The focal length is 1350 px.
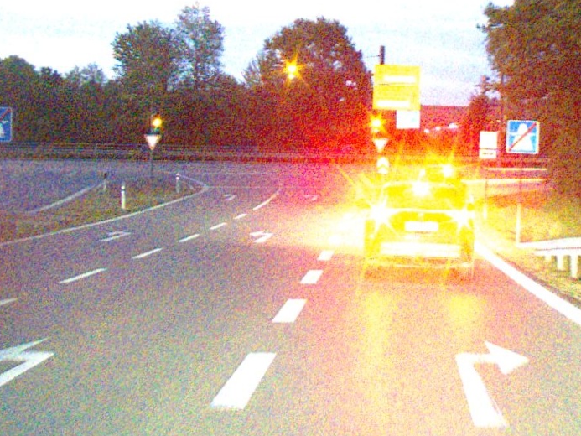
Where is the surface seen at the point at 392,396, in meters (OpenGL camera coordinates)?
(0.76, -1.28, -10.18)

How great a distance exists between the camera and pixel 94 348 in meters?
13.3

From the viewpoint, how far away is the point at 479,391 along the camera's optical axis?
10341 mm

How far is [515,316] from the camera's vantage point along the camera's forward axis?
1681 cm

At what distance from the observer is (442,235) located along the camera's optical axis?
842 inches

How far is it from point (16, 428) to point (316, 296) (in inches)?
415

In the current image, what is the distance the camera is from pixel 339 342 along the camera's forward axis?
13.7 m

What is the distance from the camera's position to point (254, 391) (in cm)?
1045

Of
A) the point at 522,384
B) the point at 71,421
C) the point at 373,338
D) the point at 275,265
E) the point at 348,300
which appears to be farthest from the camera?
the point at 275,265

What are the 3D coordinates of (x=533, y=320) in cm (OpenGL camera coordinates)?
(292, -119, -1619)

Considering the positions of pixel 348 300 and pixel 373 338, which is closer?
pixel 373 338

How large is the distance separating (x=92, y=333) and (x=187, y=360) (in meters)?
2.61

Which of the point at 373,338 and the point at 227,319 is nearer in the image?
the point at 373,338

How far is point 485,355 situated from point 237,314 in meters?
4.80

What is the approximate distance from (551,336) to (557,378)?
3.17m

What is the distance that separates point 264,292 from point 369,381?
927 cm

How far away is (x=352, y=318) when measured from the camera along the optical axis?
16.1 m

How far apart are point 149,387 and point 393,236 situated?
36.7 feet

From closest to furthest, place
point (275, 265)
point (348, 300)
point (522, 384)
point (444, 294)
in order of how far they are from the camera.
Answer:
point (522, 384) < point (348, 300) < point (444, 294) < point (275, 265)

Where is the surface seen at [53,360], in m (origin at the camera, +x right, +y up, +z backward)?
(-2.08, -1.20, -12.50)

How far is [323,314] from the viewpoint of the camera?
16.6m

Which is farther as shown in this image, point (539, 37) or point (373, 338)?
point (539, 37)

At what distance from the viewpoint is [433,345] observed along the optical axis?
13383mm
